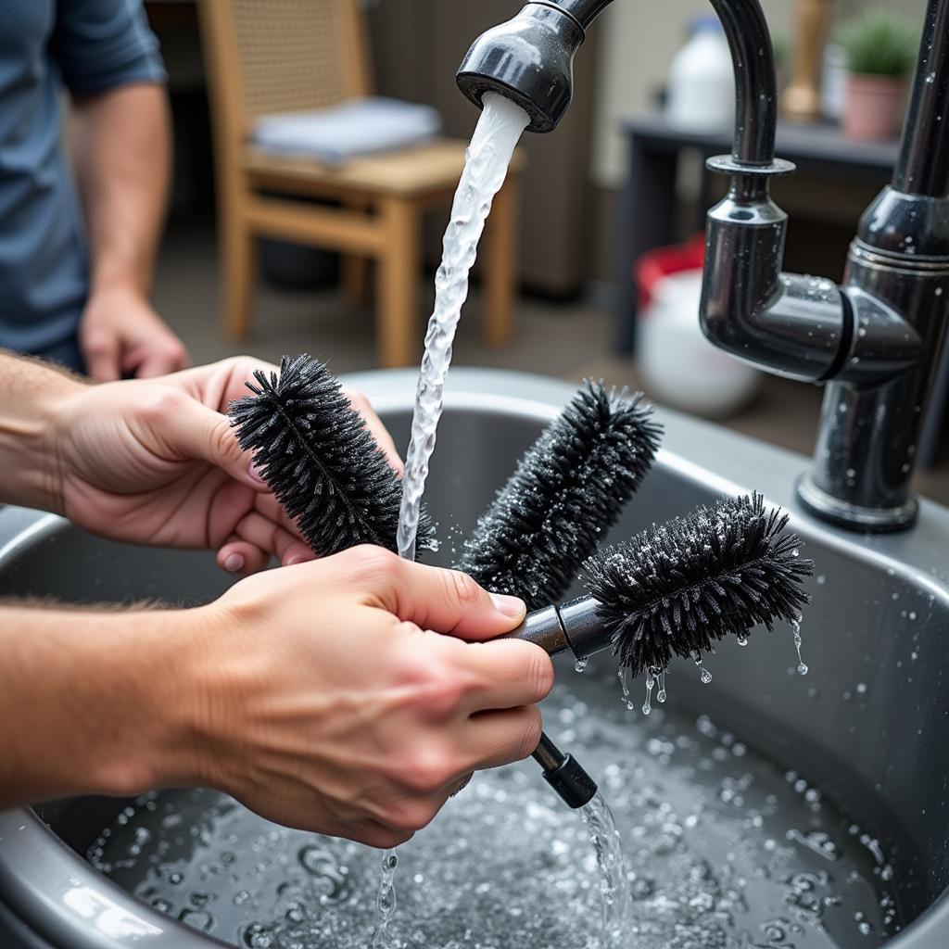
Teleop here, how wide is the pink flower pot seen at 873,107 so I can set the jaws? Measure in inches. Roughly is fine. 4
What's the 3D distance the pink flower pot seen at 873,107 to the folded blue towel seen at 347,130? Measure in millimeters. 920
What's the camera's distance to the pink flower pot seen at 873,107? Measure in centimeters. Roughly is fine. 234
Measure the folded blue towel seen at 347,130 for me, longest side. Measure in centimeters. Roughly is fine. 35
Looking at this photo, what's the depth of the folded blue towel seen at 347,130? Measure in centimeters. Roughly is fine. 270
